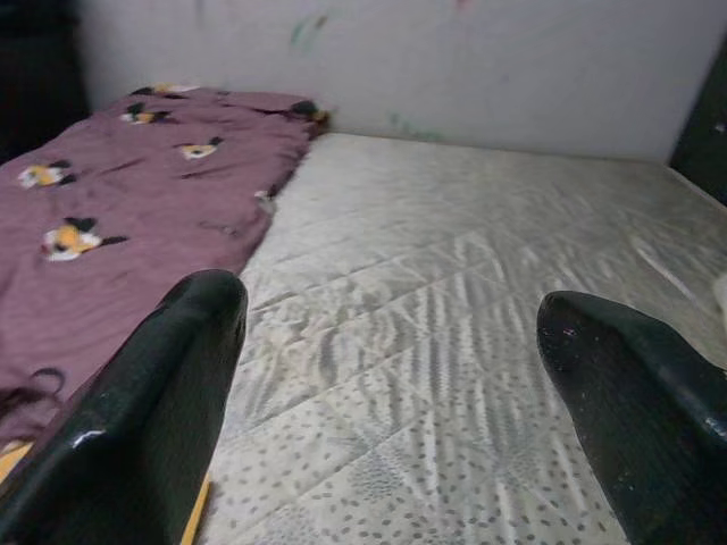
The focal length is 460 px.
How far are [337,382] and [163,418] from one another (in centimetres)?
52.7

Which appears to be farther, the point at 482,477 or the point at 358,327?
the point at 358,327

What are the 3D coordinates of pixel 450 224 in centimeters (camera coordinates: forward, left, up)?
(95.4, -17.2, 10.3)

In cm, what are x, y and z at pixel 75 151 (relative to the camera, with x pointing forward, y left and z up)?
(104.6, 66.0, 28.0)

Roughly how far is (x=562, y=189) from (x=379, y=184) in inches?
18.57

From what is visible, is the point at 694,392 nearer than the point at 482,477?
Yes

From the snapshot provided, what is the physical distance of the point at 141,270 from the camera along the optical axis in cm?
70.0

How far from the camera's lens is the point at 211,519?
42.7cm

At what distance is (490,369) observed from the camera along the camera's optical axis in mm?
613

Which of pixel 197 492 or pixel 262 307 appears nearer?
pixel 197 492

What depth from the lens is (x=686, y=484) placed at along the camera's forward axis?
60mm

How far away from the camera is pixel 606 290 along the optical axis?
0.802 m

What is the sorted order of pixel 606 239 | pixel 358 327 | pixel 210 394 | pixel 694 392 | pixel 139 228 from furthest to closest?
pixel 606 239 > pixel 139 228 > pixel 358 327 > pixel 210 394 > pixel 694 392

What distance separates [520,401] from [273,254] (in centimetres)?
46.5

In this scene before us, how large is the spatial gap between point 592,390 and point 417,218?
2.949ft

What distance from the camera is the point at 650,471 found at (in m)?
0.066

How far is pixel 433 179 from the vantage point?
1150 millimetres

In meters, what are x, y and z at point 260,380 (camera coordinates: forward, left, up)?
(0.570, 0.130, -0.131)

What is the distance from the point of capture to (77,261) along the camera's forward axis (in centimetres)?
71.5

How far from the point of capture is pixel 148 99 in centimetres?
130.3

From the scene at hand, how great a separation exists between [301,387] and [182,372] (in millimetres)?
516

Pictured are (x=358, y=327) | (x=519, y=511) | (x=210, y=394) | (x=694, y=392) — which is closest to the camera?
(x=694, y=392)

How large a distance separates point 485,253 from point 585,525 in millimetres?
507
